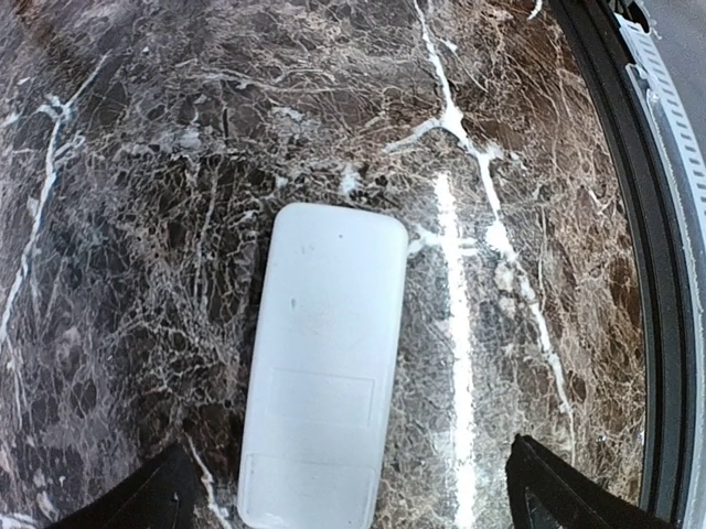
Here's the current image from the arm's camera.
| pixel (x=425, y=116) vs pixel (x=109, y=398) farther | pixel (x=425, y=116) |
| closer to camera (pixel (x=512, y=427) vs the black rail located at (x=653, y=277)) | pixel (x=512, y=427) |
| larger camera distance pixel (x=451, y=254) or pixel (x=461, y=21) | pixel (x=461, y=21) |
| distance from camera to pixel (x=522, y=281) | 16.8 centimetres |
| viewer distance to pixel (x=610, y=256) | 17.7 centimetres |
